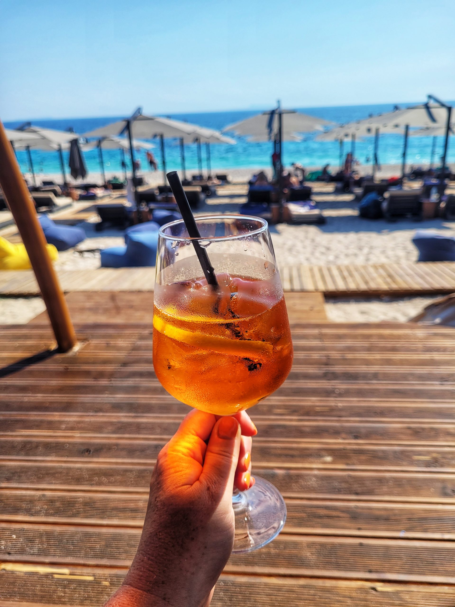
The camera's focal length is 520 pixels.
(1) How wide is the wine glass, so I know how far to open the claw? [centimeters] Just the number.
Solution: 8.6
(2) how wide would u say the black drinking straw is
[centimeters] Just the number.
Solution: 0.6
